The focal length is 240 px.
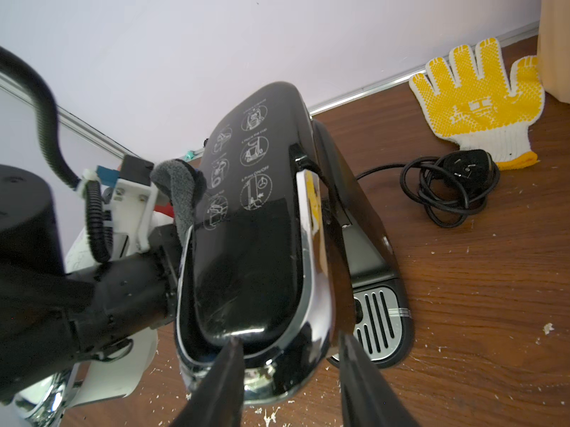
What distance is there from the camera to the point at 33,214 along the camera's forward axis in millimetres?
106

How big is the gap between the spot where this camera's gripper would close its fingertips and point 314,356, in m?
0.013

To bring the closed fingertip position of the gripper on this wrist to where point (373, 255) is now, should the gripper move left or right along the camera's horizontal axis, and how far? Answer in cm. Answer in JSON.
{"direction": "right", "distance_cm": 9.2}

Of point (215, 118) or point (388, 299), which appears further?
point (215, 118)

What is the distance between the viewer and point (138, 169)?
0.217 metres

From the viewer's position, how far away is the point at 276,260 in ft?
0.378

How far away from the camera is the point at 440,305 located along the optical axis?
0.889 ft

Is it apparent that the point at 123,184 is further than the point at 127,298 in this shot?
Yes

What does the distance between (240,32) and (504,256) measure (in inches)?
19.28

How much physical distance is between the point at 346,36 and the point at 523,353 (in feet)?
1.484

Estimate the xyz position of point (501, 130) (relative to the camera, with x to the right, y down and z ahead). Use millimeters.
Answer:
(272, -98, 304)

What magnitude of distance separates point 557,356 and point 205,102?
671mm

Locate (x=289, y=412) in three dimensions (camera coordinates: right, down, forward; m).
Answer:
(0.006, 0.239, 0.306)

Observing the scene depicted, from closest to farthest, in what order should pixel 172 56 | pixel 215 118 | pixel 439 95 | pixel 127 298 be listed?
pixel 127 298, pixel 439 95, pixel 172 56, pixel 215 118

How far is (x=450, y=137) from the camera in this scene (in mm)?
335

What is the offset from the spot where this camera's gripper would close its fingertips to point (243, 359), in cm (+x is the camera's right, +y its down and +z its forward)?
(-1.6, 0.2, -0.2)

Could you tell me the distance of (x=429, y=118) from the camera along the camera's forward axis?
36.3 centimetres

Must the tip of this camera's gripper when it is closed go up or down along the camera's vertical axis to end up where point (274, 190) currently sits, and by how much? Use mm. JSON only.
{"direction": "up", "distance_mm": 63}

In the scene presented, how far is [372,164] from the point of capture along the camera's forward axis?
0.393m

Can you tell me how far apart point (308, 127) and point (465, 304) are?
252 mm

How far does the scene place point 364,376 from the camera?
0.070 meters

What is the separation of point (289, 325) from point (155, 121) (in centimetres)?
71.9

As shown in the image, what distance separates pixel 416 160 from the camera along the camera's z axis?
0.321 metres

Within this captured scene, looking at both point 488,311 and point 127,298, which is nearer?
point 127,298

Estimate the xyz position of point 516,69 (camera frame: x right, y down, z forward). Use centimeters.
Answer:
(30.6, -17.8, 32.0)

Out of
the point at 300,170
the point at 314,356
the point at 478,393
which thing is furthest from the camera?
the point at 478,393

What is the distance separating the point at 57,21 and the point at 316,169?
0.624 m
